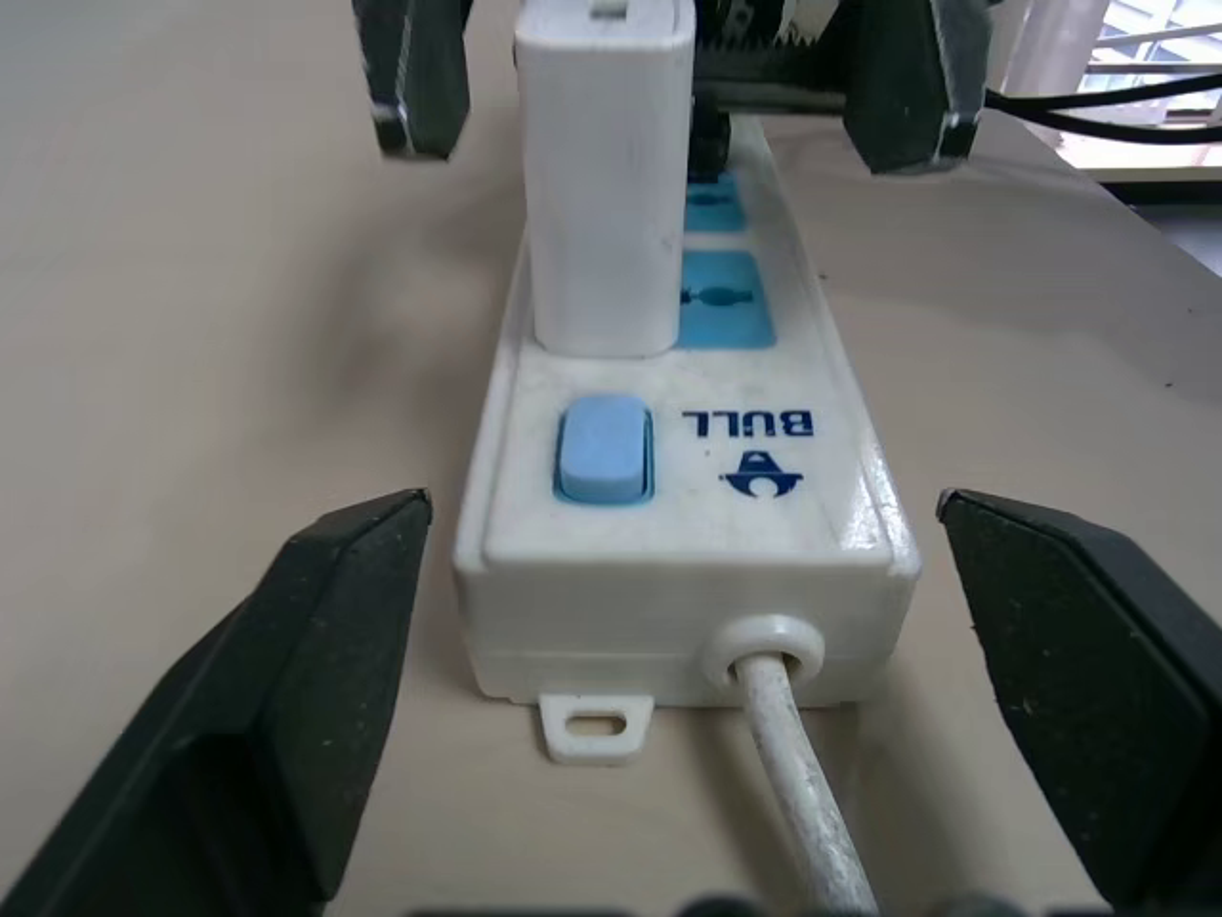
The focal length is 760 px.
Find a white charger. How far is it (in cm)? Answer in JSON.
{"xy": [602, 170], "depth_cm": 10.3}
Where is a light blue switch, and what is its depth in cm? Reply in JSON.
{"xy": [602, 449], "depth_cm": 10.3}
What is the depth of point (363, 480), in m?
0.14
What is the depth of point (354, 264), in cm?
20.3
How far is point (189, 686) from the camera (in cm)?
6.1
